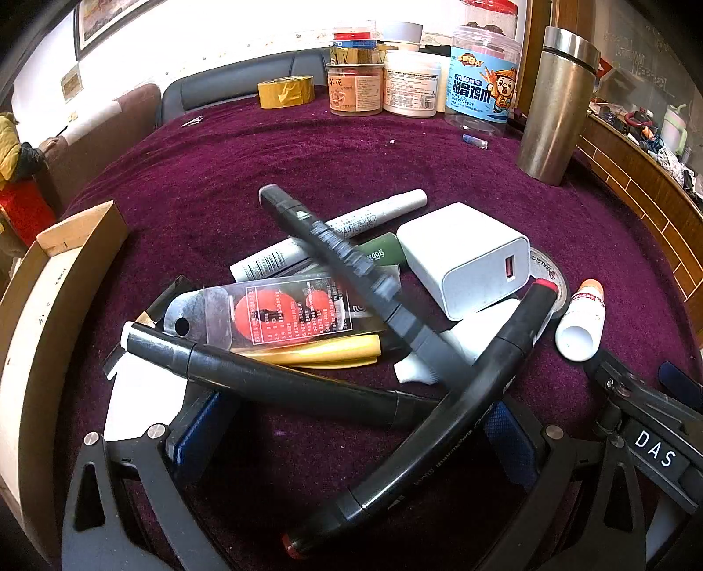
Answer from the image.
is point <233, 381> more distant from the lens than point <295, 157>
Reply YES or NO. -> NO
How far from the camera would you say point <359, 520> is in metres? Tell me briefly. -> 0.065m from the camera.
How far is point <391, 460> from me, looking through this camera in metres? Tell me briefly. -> 0.075m or so.
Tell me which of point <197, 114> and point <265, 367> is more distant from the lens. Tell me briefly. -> I'd go with point <197, 114>.
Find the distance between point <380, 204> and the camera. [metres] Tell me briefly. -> I'd say 0.166m.
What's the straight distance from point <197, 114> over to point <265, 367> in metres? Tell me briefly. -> Close to 0.645m.
